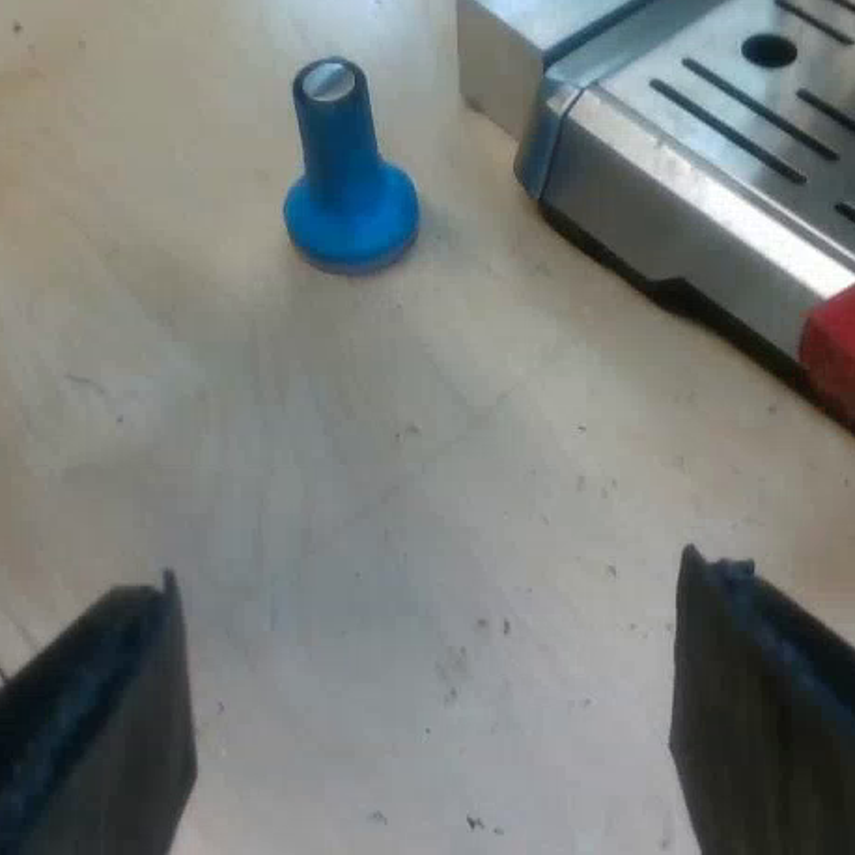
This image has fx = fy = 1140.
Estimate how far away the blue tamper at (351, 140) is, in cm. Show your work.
True size ≈ 7.5 cm
Endpoints: (351, 62), (351, 271)
Size in pixels = 271 − 62 = 209 px
Depth = focal length × true size ÷ size in pixels = 1140 × 7.5 ÷ 209 = 40.9 cm
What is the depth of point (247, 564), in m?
0.359
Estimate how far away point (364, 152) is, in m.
0.396
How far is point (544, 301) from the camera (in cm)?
41.3
